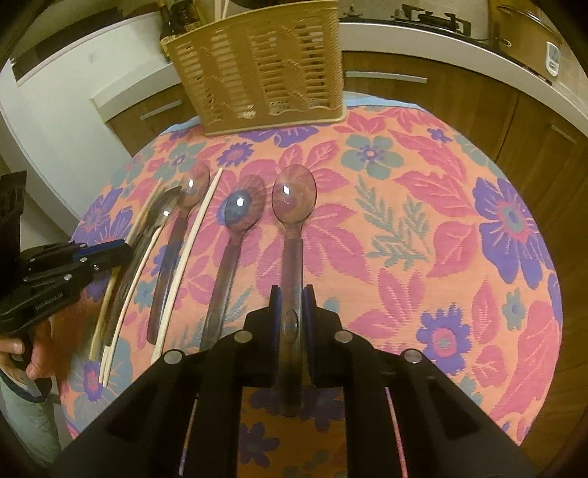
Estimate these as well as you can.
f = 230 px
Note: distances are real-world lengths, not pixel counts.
Question: Compute the norm of the vector from the point at <123, 161> to the point at <176, 131>.
Answer: Roughly 39.0 cm

Question: What's the depth to the point at <234, 326>?
Answer: Roughly 13.3 cm

Question: Give me the direct distance from the point at <234, 326> to the point at <453, 299>.
Answer: Roughly 14.3 cm

Question: Where along the depth axis is the point at <235, 155>, counting from the camera?
Answer: Roughly 22.7 cm

